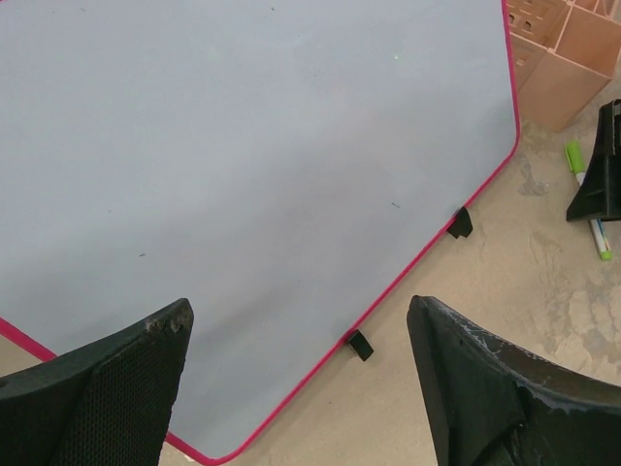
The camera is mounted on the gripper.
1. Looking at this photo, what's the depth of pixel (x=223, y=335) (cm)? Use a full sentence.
Pixel (x=223, y=335) has a depth from the camera of 26.2 centimetres.
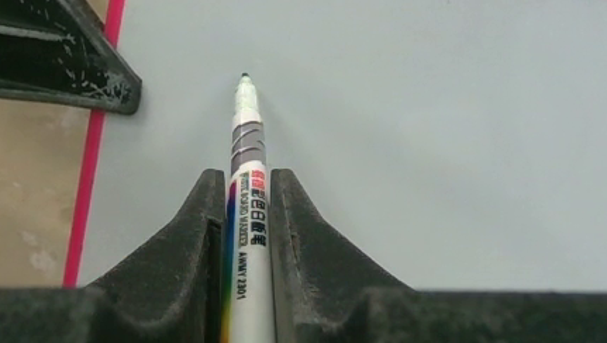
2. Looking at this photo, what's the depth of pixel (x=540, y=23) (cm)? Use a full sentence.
Pixel (x=540, y=23) has a depth from the camera of 22.6 centimetres.
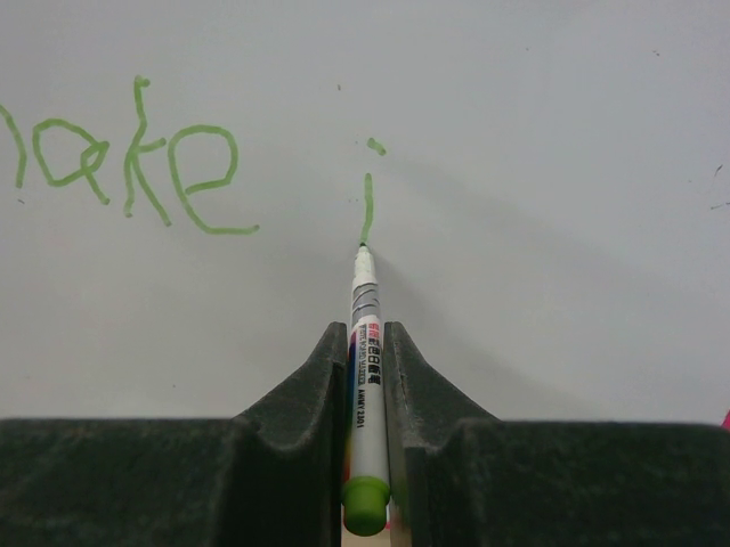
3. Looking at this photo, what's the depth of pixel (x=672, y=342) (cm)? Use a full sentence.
Pixel (x=672, y=342) has a depth from the camera of 22.7 centimetres.
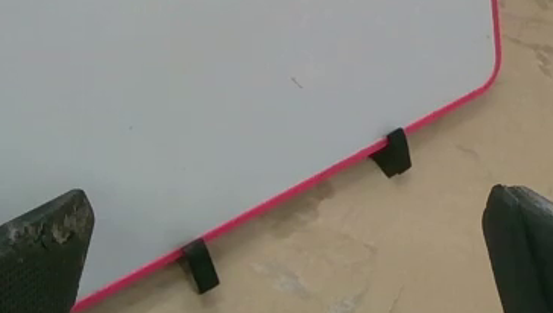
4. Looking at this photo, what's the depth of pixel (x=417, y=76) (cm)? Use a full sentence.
Pixel (x=417, y=76) has a depth from the camera of 44.2 centimetres.
